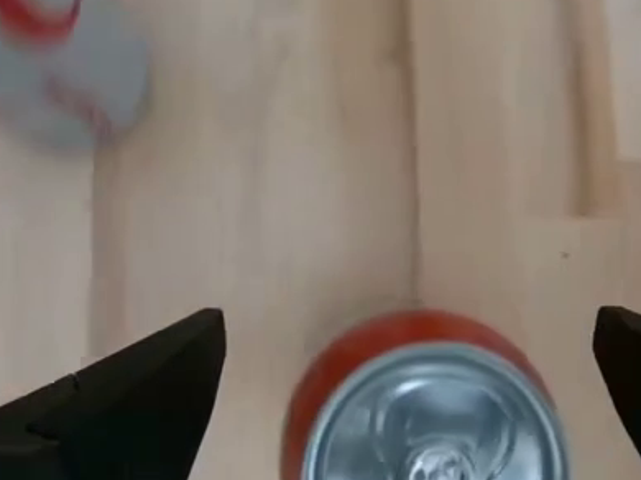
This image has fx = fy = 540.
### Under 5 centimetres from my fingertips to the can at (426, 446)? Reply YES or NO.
YES.

